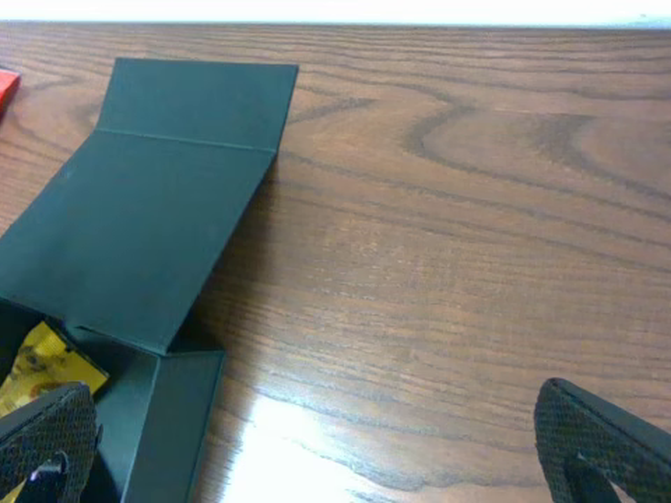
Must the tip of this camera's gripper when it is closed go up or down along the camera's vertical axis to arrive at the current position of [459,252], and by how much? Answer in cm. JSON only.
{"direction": "up", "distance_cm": 3.4}

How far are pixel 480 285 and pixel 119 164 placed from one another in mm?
320

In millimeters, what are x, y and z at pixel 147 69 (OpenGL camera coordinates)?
(-182, 177, -427)

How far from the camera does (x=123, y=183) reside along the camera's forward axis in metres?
0.381

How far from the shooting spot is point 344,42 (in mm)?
374

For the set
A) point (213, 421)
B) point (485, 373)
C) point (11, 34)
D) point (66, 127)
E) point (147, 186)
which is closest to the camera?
point (485, 373)

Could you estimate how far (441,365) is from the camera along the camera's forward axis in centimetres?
31.2

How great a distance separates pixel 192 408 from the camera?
1.057 feet

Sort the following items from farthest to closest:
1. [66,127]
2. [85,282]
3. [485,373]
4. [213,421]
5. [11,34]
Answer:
[11,34] > [66,127] > [213,421] > [85,282] > [485,373]

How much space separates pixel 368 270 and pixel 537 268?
0.371 feet

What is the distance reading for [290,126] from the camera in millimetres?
374

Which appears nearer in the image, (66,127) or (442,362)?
(442,362)

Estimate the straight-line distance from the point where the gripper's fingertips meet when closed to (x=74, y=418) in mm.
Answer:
46

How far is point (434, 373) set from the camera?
1.024 feet

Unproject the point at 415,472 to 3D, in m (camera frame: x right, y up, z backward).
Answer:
(0.053, -0.147, -0.305)

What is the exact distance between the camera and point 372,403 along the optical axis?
1.049ft

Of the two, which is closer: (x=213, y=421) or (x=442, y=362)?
(x=442, y=362)

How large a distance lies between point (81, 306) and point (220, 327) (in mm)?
103

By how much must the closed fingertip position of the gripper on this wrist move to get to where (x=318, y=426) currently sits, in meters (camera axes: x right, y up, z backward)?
(-0.007, -0.092, -0.232)

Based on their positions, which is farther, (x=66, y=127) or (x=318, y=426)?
(x=66, y=127)

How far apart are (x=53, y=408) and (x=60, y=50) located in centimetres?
52.1

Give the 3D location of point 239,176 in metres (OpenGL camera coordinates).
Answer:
(-0.079, 0.061, -0.367)

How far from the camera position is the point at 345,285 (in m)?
0.339

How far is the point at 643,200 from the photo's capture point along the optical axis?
29.6 centimetres

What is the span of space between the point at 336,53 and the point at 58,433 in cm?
35.9

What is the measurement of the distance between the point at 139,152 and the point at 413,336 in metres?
0.288

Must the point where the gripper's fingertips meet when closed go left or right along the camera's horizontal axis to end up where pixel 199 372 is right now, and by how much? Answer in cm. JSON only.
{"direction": "left", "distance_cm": 9.2}
